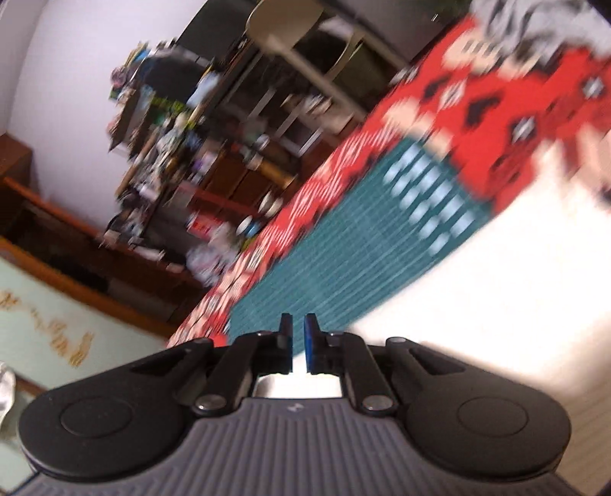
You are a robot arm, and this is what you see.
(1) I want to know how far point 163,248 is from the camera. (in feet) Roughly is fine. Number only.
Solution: 7
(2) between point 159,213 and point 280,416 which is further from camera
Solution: point 159,213
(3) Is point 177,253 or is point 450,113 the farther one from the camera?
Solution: point 177,253
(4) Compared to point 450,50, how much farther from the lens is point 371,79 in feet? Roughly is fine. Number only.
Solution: 3
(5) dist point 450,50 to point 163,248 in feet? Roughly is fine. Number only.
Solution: 7
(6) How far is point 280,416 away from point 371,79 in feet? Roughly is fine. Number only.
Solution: 5
